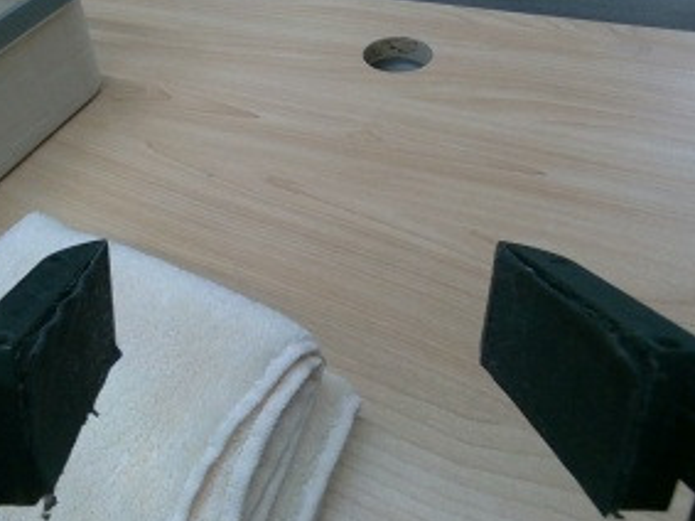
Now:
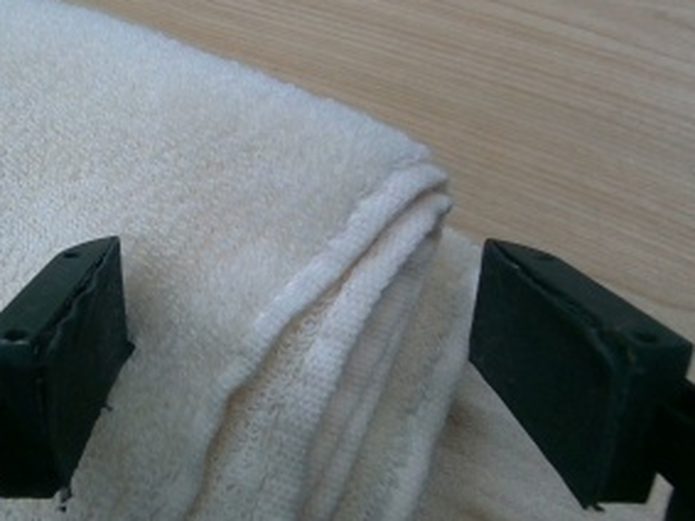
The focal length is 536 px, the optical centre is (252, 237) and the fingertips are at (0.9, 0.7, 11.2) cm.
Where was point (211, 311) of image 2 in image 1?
[195, 421]
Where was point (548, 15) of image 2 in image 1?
[408, 231]
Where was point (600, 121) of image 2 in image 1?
[435, 301]
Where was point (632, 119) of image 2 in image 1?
[454, 300]
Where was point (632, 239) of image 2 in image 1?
[450, 378]
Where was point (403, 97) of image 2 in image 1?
[317, 284]
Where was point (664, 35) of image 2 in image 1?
[475, 246]
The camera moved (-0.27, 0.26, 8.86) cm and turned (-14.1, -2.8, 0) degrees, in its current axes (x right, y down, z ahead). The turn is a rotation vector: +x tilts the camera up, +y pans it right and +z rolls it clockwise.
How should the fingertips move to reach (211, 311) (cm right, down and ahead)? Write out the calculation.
Match in image 1: (195, 421)
Lens distortion: small
Corrected for the turn = (195, 421) rotated by (14.1, 2.8, 0) degrees = (224, 282)
Disparity in y = 282 - 311 = -29 px
Pixels from centre = 282 - 237 = 45 px
Depth = (focal length * move down - pixels from centre * move ahead) / disparity = (536 * 0.26 - 45 * 8.86) / (-29) = (139.36 - 398.7) / (-29) = -259.34 / (-29) = 8.9 cm
Right of the camera = (x - centre x) * depth / focal length = (211 - 252) * 8.9 / 536 = -0.7 cm
Down from the camera = (y - centre y) * depth / focal length = (311 - 237) * 8.9 / 536 = 1.2 cm
Offset = (right, down, depth) - fingertips = (-0.7, 1.2, 8.9) - (0.9, 0.7, 11.2) = (-1.6, 0.5, -2.3) cm
Between the fingers? yes
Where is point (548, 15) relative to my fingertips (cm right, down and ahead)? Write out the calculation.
Match in image 1: (408, 231)
Lens distortion: small
Corrected for the turn = (408, 231) rotated by (14.1, 2.8, 0) degrees = (443, 95)
Disparity in x = 443 - 548 = -105 px
Pixels from centre = 443 - 252 = 191 px
Depth = (focal length * move right - pixels from centre * move ahead) / disparity = (536 * (-0.27) - 191 * 8.86) / (-105) = (-144.72 - 1692.26) / (-105) = -1836.98 / (-105) = 17.5 cm
Right of the camera = (x - centre x) * depth / focal length = (548 - 252) * 17.5 / 536 = 9.7 cm
Down from the camera = (y - centre y) * depth / focal length = (15 - 237) * 17.5 / 536 = -7.2 cm
Offset = (right, down, depth) - fingertips = (9.7, -7.2, 17.5) - (0.9, 0.7, 11.2) = (8.8, -7.9, 6.3) cm
Between the fingers? no
